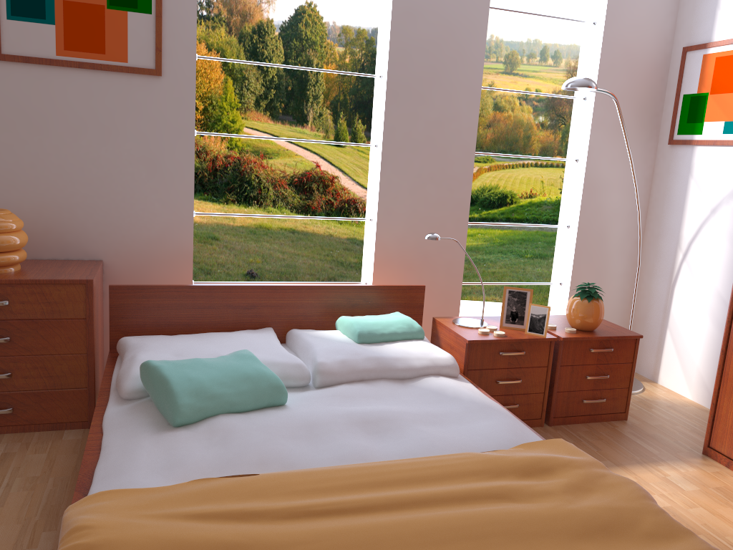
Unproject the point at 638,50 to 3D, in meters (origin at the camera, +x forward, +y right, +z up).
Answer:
(3.46, 1.48, 1.22)

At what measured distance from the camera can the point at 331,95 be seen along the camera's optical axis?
5.07 meters

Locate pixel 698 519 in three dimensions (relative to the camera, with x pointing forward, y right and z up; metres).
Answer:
(2.21, 1.16, -0.85)

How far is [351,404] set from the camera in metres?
2.23

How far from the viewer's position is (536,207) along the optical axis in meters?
5.38

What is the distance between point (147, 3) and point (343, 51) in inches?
99.2

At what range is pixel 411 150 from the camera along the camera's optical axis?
318cm

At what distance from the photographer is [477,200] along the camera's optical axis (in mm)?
5378

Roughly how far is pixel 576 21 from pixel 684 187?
107cm

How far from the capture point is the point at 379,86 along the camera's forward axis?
3180mm

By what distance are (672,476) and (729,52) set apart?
2.10 m

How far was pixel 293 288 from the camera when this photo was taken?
113 inches

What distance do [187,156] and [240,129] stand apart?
215cm

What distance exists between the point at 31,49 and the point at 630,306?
3.37 m

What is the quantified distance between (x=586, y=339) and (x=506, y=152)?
278 cm

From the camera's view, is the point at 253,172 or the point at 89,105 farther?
the point at 253,172

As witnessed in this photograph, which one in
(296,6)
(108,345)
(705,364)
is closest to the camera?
(108,345)

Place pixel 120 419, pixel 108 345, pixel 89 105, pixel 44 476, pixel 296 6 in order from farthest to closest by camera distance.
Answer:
1. pixel 296 6
2. pixel 108 345
3. pixel 89 105
4. pixel 44 476
5. pixel 120 419

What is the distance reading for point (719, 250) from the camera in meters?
3.22

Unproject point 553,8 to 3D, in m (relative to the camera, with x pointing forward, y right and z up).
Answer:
(5.08, 1.50, 2.13)

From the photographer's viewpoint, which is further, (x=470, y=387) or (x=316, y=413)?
(x=470, y=387)

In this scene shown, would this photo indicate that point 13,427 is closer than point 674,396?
Yes

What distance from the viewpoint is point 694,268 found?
3.36 m
